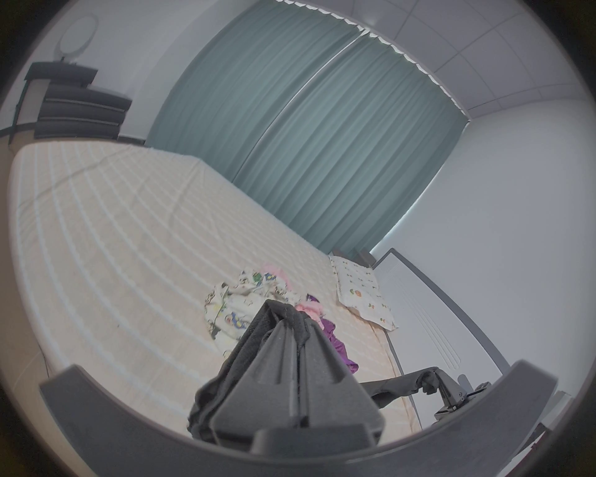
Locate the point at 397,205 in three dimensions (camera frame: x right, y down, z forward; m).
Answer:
(1.104, -0.358, 1.590)

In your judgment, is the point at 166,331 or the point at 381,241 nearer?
the point at 166,331

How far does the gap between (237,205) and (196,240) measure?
1.847 feet

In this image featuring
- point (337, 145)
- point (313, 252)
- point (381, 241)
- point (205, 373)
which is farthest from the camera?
point (381, 241)

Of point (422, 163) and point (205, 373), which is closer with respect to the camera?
point (205, 373)

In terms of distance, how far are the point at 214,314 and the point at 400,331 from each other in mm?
995

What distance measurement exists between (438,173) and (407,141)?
0.51 metres

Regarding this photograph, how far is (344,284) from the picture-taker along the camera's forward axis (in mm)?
972

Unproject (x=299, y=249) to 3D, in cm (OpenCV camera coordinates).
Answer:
(1.5, 8.1, 114.5)

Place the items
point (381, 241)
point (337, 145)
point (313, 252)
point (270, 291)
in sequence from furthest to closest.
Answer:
point (381, 241)
point (337, 145)
point (313, 252)
point (270, 291)

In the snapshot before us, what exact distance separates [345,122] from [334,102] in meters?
0.24

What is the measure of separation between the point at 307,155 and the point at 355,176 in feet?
1.76

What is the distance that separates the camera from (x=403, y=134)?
4.370 feet

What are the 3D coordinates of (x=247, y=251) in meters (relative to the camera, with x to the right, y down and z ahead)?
(-0.221, 0.060, 0.692)

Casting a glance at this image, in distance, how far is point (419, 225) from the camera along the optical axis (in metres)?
1.26

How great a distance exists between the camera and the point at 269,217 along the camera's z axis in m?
1.29

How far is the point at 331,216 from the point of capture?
169.0cm

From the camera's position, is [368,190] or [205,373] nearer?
[205,373]

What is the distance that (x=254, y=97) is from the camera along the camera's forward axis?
1.37m

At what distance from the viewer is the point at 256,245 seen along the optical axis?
0.80 m

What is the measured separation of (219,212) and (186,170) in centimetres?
47.0

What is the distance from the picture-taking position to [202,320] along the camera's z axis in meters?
0.33

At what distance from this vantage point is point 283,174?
5.254 feet
